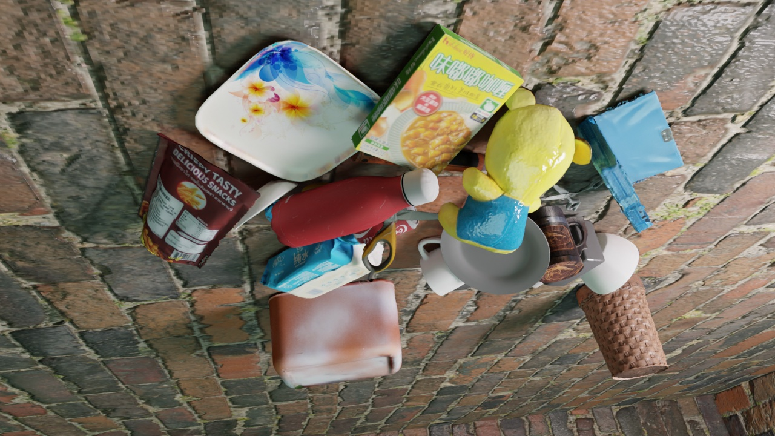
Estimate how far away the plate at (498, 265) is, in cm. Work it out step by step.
Endpoints: (442, 256), (550, 256)
Physical span ≈ 17.8 cm
Span in the image = 550 − 442 = 108 px
Focal length ≈ 560 px
Distance from the camera = focal length × physical span / span in the image = 560 × 17.8 / 108 = 92.3 cm
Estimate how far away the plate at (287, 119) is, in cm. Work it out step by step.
Endpoints: (227, 80), (356, 151)
Physical span ≈ 17.3 cm
Span in the image = √((356 − 227)² + (151 − 80)²) = 147 px
Distance from the camera = focal length × physical span / span in the image = 560 × 17.3 / 147 = 65.9 cm
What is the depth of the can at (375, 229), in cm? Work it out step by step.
Endpoints: (355, 238), (416, 207)
Physical span ≈ 10.7 cm
Span in the image = √((416 − 355)² + (238 − 207)²) = 68 px
Distance from the camera = focal length × physical span / span in the image = 560 × 10.7 / 68 = 88.1 cm
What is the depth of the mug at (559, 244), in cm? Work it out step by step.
Endpoints: (549, 205), (562, 280)
Physical span ≈ 12.9 cm
Span in the image = √((562 − 549)² + (280 − 205)²) = 76 px
Distance from the camera = focal length × physical span / span in the image = 560 × 12.9 / 76 = 95.1 cm
